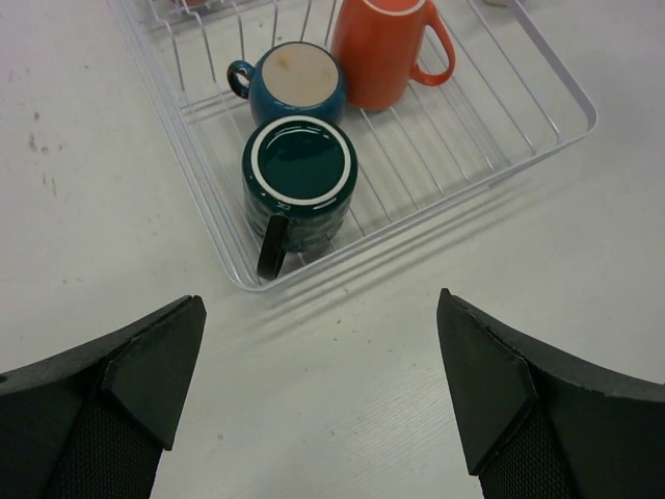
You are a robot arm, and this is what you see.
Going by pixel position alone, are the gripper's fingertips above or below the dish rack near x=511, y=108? below
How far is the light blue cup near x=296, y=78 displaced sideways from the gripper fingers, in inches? left by 0.9 inches
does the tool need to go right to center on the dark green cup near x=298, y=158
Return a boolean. false
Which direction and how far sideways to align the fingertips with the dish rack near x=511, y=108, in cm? right by 20.1 centimetres
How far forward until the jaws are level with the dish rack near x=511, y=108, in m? 0.333 metres
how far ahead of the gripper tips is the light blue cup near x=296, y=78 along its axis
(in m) 0.238 metres
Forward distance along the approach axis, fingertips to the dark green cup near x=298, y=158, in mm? 157 millimetres
